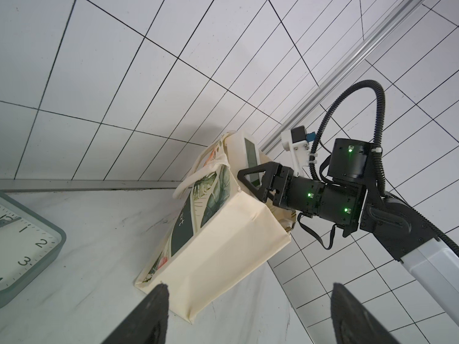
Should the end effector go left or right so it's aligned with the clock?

left

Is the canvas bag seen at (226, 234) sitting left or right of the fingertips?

left

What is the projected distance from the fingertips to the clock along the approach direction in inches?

5.1

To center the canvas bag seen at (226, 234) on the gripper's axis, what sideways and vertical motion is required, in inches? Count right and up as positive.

[-1.2, -5.4]

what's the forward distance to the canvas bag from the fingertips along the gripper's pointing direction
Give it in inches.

7.5

